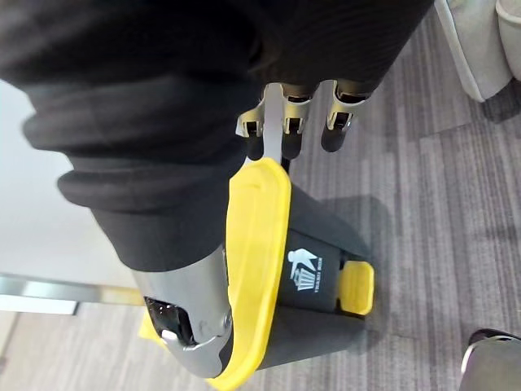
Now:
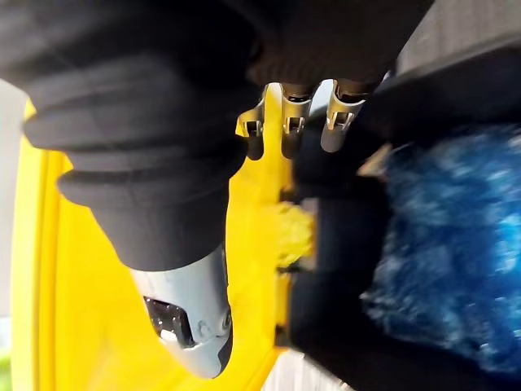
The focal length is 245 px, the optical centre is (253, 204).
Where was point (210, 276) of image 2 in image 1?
on the gripper
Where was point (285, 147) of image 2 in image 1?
on the gripper
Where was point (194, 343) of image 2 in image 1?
on the gripper
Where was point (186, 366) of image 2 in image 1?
on the gripper
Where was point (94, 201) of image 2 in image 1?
on the gripper
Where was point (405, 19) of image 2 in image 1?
on the gripper
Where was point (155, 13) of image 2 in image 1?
on the gripper
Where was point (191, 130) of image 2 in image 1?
on the gripper
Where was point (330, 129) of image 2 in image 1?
on the gripper
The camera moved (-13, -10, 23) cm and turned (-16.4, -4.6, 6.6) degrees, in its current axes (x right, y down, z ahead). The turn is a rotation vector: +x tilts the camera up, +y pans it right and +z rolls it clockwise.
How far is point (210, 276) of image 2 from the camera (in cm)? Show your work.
In image 1: it moves with the camera, so can't triangulate
Depth by eye: about 6.4 cm
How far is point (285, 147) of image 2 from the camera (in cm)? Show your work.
In image 1: it moves with the camera, so can't triangulate
Depth by eye: about 18.8 cm
